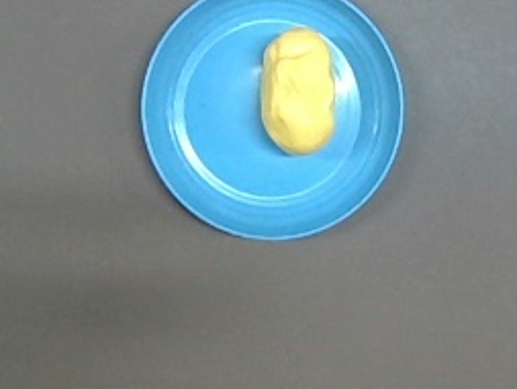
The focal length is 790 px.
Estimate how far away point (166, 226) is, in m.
0.615
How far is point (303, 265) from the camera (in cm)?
62.5
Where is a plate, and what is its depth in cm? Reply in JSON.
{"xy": [215, 156], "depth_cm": 60.8}
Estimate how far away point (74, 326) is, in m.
0.611
